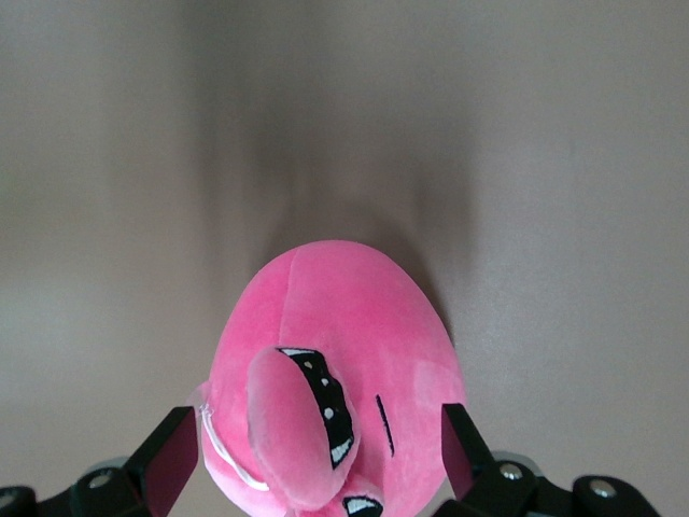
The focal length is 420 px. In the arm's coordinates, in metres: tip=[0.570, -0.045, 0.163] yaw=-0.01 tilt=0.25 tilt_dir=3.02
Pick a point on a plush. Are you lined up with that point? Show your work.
Plush: pixel (334, 345)
Spot straight below the gripper: (319, 411)
Error right in the picture ≈ -0.005 m (measured parallel to the ground, though from here the point appears right of the landing spot)
Error up in the picture ≈ 0.015 m
Picture right, in the arm's axes = (cos(yaw), sin(yaw)) = (cos(-0.01), sin(-0.01)) = (1.000, -0.010)
Picture up, in the arm's axes = (-sin(yaw), cos(yaw)) = (0.010, 1.000)
Move = error right × picture right + error up × picture up = -0.005 × (1.000, -0.010) + 0.015 × (0.010, 1.000) = (-0.005, 0.015) m
New position = tip + move = (0.570, -0.045) + (-0.005, 0.015) = (0.565, -0.030) m
Length of the move = √((-0.005)² + 0.015²) = 0.016 m
Lined up (within 0.02 m)? 0.016 < 0.02, so yes
